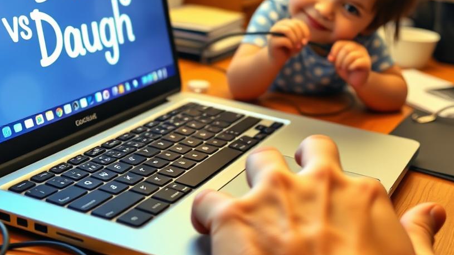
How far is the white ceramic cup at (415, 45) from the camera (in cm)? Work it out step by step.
Opposite edges: (385, 39), (439, 39)
Real span ≈ 11.4 cm
Span in pixels = 439 - 385 = 54 px
Focal length ≈ 580 px
Distance = focal length × real span / span in pixels = 580 × 11.4 / 54 = 122.4 cm
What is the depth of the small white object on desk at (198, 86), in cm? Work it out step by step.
Opposite edges: (187, 86), (210, 86)
Real span ≈ 3.8 cm
Span in pixels = 210 - 187 = 23 px
Distance = focal length × real span / span in pixels = 580 × 3.8 / 23 = 95.8 cm
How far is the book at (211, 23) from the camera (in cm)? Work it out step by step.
Opposite edges: (170, 19), (243, 24)
Real span ≈ 15.4 cm
Span in pixels = √((243 - 170)² + (24 - 19)²) = 73 px
Distance = focal length × real span / span in pixels = 580 × 15.4 / 73 = 122.4 cm
